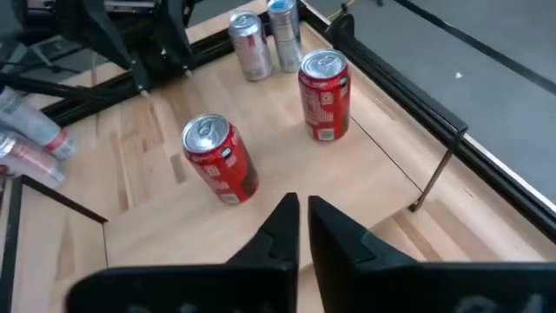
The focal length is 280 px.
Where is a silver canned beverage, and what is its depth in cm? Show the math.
Pixel: (22, 116)
Edges: (24, 134), (42, 113)
Apparent size = sqrt((42 - 24)^2 + (134 - 113)^2) = 28 px
True size: about 4.6 cm
Distance from the camera = focal length * true size / apparent size = 280 * 4.6 / 28 = 46.0 cm
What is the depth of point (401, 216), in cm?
39.0
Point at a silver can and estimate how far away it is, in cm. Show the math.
Pixel: (246, 29)
Edges: (236, 50), (265, 40)
Apparent size = sqrt((265 - 236)^2 + (50 - 40)^2) = 31 px
True size: about 6.0 cm
Distance from the camera = focal length * true size / apparent size = 280 * 6.0 / 31 = 54.2 cm
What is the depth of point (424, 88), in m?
1.65
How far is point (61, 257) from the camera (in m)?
0.44
